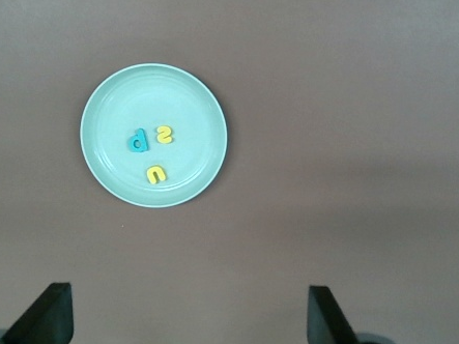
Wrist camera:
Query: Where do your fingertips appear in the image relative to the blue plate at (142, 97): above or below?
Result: Below.
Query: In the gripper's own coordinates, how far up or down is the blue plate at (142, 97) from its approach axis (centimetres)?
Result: 8.4 centimeters up.
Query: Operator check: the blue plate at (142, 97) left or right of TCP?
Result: Left.
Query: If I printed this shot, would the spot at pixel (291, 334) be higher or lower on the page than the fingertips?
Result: Lower.
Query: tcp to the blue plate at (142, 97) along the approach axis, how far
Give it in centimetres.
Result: 39.8 centimeters.
